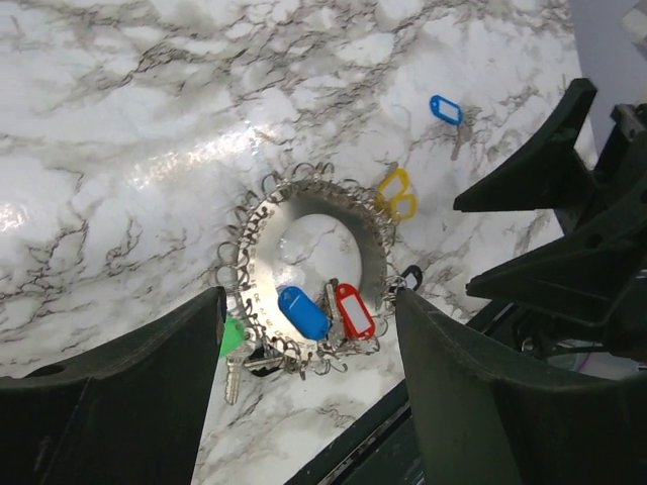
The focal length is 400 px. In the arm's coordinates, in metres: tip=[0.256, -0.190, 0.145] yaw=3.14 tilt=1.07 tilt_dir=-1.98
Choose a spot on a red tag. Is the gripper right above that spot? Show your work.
Red tag: pixel (358, 322)
Spot straight below the gripper: (197, 286)
Error right in the picture: about 0.125 m
Error up in the picture: about -0.031 m
Picture right, in the arm's axes = (cos(yaw), sin(yaw)) = (cos(3.14), sin(3.14)) = (-1.000, 0.002)
Picture up, in the arm's axes = (-sin(yaw), cos(yaw)) = (-0.002, -1.000)
Move = error right * picture right + error up * picture up = 0.125 * (-1.000, 0.002) + (-0.031) * (-0.002, -1.000) = (-0.125, 0.031) m
Goal = tip + move = (0.256, -0.190) + (-0.125, 0.031) = (0.131, -0.159) m
Distance to move = sqrt((-0.125)^2 + 0.031^2) = 0.129 m
Lined up (within 0.02 m)? 0.129 >= 0.02, so no
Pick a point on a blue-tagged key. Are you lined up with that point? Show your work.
Blue-tagged key: pixel (297, 307)
Spot straight below the gripper: (197, 286)
Error right in the picture: about 0.070 m
Error up in the picture: about -0.016 m
Picture right, in the arm's axes = (cos(yaw), sin(yaw)) = (cos(3.14), sin(3.14)) = (-1.000, 0.002)
Picture up, in the arm's axes = (-sin(yaw), cos(yaw)) = (-0.002, -1.000)
Move = error right * picture right + error up * picture up = 0.070 * (-1.000, 0.002) + (-0.016) * (-0.002, -1.000) = (-0.070, 0.016) m
Goal = tip + move = (0.256, -0.190) + (-0.070, 0.016) = (0.186, -0.174) m
Distance to move = sqrt((-0.070)^2 + 0.016^2) = 0.072 m
Lined up (within 0.02 m)? 0.072 >= 0.02, so no
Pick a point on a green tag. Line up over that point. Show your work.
Green tag: pixel (235, 330)
Spot straight below the gripper: (197, 286)
Error right in the picture: about 0.024 m
Error up in the picture: about -0.030 m
Picture right, in the arm's axes = (cos(yaw), sin(yaw)) = (cos(3.14), sin(3.14)) = (-1.000, 0.002)
Picture up, in the arm's axes = (-sin(yaw), cos(yaw)) = (-0.002, -1.000)
Move = error right * picture right + error up * picture up = 0.024 * (-1.000, 0.002) + (-0.030) * (-0.002, -1.000) = (-0.024, 0.030) m
Goal = tip + move = (0.256, -0.190) + (-0.024, 0.030) = (0.232, -0.160) m
Distance to move = sqrt((-0.024)^2 + 0.030^2) = 0.038 m
Already lined up (within 0.02 m)? 0.038 >= 0.02, so no
